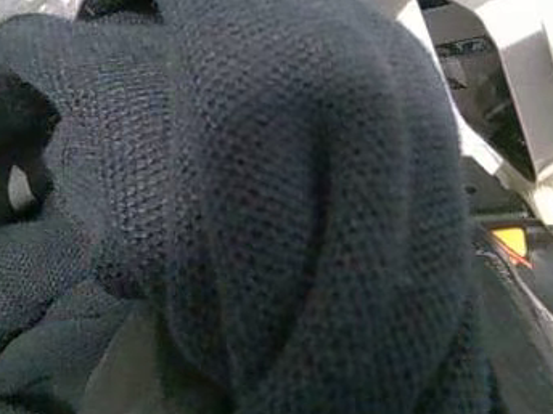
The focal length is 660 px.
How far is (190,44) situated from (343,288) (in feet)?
0.08

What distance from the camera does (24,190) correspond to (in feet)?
0.36

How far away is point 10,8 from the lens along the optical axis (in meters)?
0.14

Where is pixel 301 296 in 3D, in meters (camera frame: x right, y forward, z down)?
(0.002, 0.057, 0.008)

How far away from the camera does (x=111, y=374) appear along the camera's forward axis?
0.07m

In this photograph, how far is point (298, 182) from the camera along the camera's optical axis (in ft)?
0.19

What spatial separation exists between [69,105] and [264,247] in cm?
2.4

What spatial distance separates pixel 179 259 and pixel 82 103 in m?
0.02

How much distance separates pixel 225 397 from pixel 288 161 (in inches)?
0.87

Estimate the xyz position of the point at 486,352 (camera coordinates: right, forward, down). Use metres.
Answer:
(0.019, 0.060, 0.013)

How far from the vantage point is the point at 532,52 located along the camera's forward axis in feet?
0.40

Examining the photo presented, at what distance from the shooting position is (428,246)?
2.29 inches

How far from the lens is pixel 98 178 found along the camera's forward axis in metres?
0.06

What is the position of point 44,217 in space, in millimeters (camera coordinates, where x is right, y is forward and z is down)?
(-40, 113, 2)

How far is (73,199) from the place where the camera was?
64mm

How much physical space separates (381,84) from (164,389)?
34 mm

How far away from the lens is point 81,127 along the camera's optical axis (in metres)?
0.06

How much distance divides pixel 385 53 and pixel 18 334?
0.277 ft
